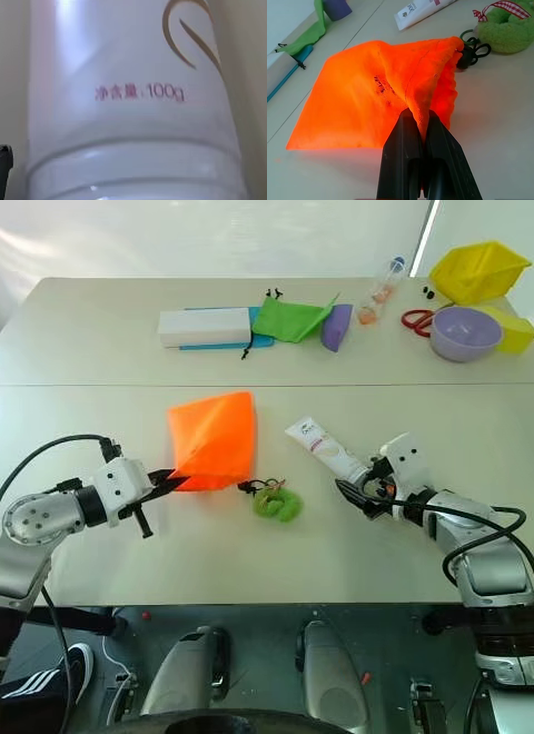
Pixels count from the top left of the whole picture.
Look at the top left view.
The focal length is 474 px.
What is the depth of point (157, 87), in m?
0.092
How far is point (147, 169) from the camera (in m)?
0.082
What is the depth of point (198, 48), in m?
0.102
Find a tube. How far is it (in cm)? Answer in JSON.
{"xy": [130, 67], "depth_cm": 9.4}
